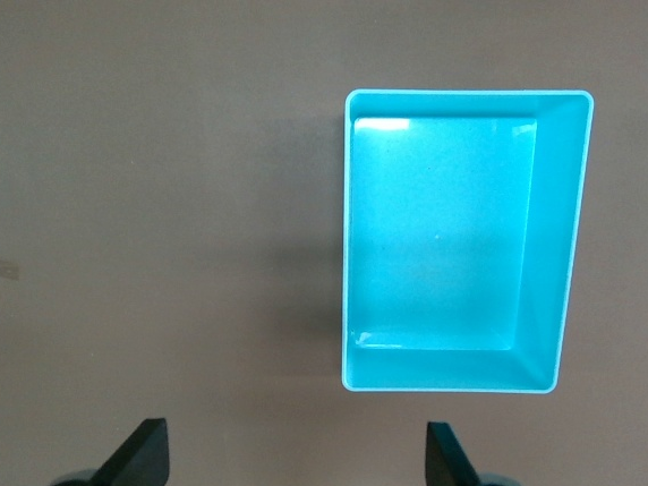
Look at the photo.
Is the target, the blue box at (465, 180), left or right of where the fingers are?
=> Relative to the end effector, the blue box at (465, 180) falls on the right.
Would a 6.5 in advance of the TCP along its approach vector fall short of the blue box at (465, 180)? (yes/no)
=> yes
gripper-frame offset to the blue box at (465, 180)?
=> The TCP reaches the blue box at (465, 180) after a tool-frame translation of 7.0 in right, 5.1 in up and 15.1 in forward.
